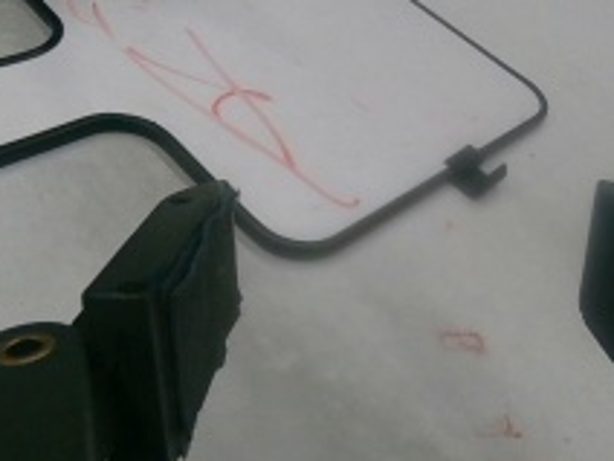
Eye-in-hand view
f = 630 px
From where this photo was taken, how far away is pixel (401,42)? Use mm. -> 279 millimeters or so.
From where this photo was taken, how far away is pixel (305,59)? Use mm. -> 255 millimeters or so.
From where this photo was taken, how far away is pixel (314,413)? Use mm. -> 162 millimeters or so.
